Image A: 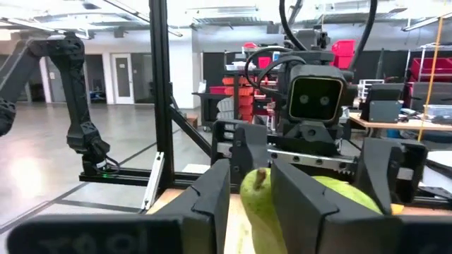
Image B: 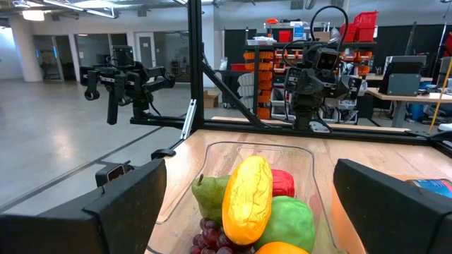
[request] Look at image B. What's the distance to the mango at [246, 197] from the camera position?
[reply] 22.9 cm
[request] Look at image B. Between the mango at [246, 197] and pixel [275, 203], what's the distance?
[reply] 5.9 cm
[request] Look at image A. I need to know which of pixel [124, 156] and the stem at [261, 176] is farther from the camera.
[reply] pixel [124, 156]
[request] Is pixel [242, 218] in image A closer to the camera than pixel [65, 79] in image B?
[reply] yes
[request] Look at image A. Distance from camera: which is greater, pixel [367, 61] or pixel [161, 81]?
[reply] pixel [367, 61]
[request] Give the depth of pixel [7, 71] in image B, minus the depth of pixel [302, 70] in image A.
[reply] 495.1 cm
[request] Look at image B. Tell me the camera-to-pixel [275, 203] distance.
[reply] 27.1 cm
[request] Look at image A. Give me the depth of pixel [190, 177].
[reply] 66.6 cm
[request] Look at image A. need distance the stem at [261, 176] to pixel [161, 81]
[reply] 51.3 cm
